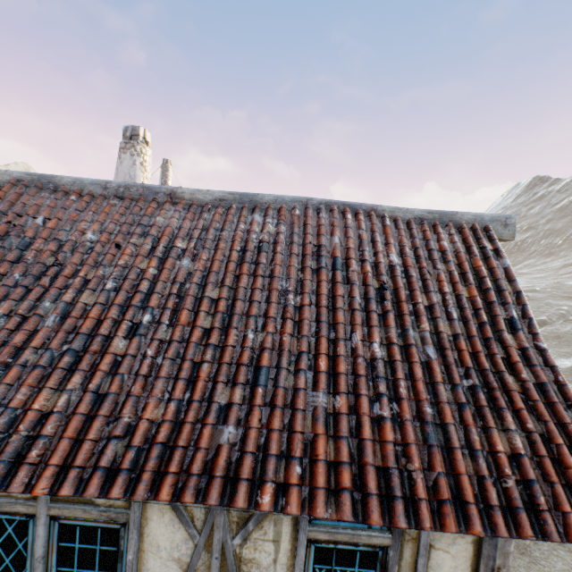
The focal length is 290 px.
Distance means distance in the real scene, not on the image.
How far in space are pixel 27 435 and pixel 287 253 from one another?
324 centimetres

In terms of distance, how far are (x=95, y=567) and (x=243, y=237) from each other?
3859 millimetres

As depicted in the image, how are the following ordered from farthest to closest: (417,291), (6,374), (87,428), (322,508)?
(417,291), (6,374), (87,428), (322,508)

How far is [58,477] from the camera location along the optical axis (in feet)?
7.63

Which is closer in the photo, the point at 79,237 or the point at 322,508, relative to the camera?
the point at 322,508

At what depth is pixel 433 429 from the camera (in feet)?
8.85

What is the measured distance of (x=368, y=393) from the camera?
2.90 meters

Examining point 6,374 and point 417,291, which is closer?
point 6,374

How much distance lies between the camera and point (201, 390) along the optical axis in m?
2.81

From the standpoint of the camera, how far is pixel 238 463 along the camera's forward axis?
2.48 m

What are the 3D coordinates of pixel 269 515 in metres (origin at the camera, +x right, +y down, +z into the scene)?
(-0.16, 2.17, 2.71)

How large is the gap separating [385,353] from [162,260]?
304cm

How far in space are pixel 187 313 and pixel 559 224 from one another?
10325 cm

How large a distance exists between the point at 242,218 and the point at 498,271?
370cm

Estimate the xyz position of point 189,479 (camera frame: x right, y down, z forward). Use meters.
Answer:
(-0.80, 1.60, 2.36)

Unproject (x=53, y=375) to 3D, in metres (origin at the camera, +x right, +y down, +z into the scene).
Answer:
(-2.27, 0.88, 2.79)

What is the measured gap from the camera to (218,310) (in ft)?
11.0

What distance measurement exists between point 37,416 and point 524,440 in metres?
4.52

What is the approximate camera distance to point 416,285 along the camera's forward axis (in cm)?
374

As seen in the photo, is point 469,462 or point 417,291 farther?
point 417,291

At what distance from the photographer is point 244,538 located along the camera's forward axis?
8.82ft

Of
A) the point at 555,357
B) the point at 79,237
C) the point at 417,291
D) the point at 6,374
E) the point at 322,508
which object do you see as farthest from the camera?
the point at 555,357

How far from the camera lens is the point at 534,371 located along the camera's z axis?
3127mm
